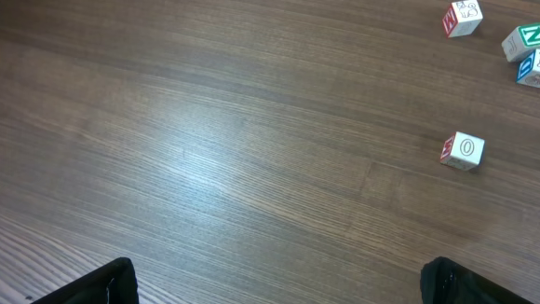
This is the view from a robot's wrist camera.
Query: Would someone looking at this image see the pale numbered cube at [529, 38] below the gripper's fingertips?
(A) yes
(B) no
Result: (B) no
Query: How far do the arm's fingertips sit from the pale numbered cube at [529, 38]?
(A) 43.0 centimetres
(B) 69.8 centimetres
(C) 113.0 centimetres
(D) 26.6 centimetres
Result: (A) 43.0 centimetres
